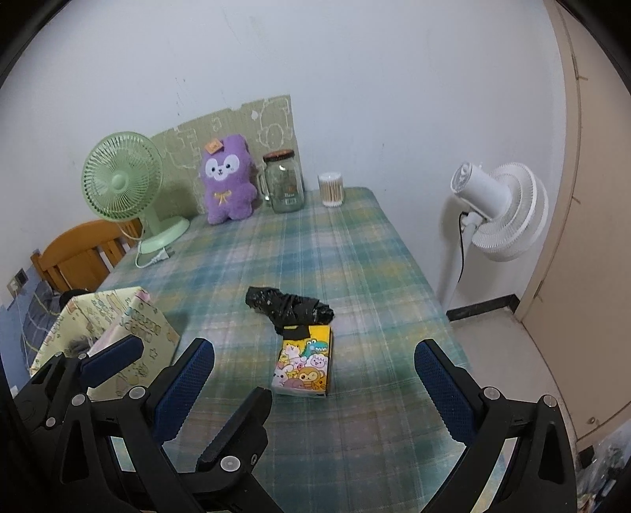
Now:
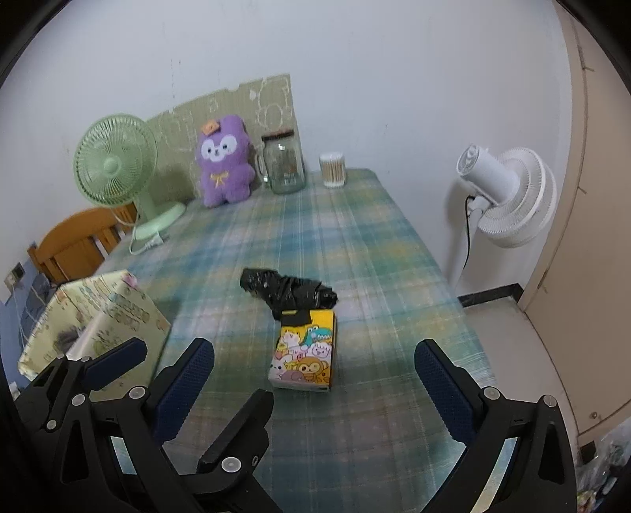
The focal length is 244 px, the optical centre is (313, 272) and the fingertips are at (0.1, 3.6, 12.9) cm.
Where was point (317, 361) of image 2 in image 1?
[315, 370]
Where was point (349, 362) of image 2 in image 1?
[343, 371]
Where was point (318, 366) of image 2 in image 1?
[316, 374]
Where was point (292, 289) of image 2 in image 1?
[292, 306]
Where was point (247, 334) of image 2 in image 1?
[252, 346]
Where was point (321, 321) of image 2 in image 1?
[318, 335]
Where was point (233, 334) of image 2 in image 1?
[239, 346]
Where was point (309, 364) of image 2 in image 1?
[308, 373]
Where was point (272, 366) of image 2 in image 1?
[275, 375]
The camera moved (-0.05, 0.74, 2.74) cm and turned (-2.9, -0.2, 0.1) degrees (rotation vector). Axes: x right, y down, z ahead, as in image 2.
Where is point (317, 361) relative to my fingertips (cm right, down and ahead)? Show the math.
Match in image 1: (315, 370)
Lens distortion: small
Corrected for the turn = (315, 370) rotated by (2.9, 0.2, -0.1) degrees = (316, 356)
Parallax in y = 356 - 361 = -5 px, too small to triangulate
Depth by eye ≈ 18.9 cm
Right of the camera ≈ 0.3 cm
Down from the camera ≈ 7.3 cm
Offset = (right, down, depth) - fingertips = (0.3, 7.3, 18.9) - (0.1, 3.6, 12.9) = (0.2, 3.7, 6.0) cm
Would closing now pinch that exact spot? no
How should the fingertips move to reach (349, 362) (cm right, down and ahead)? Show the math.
Match in image 1: (343, 371)
Lens distortion: small
Corrected for the turn = (343, 371) rotated by (2.9, 0.2, -0.1) degrees = (343, 357)
Parallax in x = 343 - 349 = -6 px, too small to triangulate
Depth by eye ≈ 21.0 cm
Right of the camera ≈ 3.3 cm
Down from the camera ≈ 8.2 cm
Offset = (right, down, depth) - fingertips = (3.3, 8.2, 21.0) - (0.1, 3.6, 12.9) = (3.2, 4.6, 8.1) cm
Would closing now pinch that exact spot? no
